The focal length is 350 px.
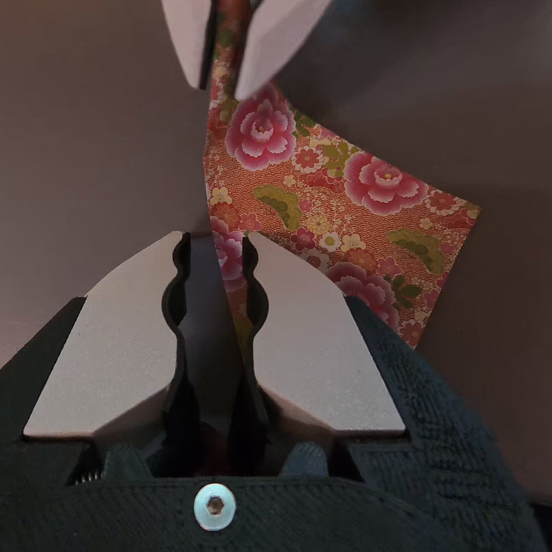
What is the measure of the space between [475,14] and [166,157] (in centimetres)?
16.6

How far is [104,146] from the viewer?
15.0 centimetres

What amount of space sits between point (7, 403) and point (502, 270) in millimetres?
171

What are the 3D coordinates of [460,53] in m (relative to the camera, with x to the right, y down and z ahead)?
(0.084, -0.106, 0.181)

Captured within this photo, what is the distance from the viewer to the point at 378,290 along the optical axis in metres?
0.149

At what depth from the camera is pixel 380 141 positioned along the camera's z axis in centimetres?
16.6

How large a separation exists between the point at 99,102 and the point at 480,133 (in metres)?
0.175

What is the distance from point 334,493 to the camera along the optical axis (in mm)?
54

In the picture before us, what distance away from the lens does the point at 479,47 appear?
0.183 metres

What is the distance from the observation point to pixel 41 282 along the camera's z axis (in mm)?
133

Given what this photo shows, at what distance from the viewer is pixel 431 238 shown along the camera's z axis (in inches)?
6.14

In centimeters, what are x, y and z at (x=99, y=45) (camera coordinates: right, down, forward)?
(-9.0, -11.7, 16.1)

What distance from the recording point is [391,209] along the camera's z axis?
0.157m

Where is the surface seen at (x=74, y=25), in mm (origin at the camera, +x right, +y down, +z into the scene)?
(-105, -130, 163)

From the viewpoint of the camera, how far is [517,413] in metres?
0.145

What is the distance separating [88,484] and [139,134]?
0.147 meters

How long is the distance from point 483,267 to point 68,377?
0.506 feet
